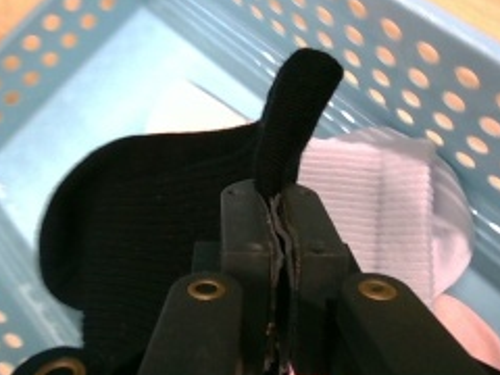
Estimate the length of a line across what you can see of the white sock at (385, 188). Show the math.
Actual size ≈ 7.4 cm
Edge pixels: (347, 134), (451, 282)
Size in pixels = √((451 − 347)² + (282 − 134)²) = 181 px
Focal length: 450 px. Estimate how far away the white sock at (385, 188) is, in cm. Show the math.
Distance = focal length × actual size / size in pixels = 450 × 7.4 / 181 = 18.4 cm
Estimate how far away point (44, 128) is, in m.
0.26
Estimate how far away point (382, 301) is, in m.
0.07
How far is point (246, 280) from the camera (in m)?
0.08
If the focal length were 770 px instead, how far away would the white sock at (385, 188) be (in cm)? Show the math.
Distance = focal length × actual size / size in pixels = 770 × 7.4 / 181 = 31.5 cm
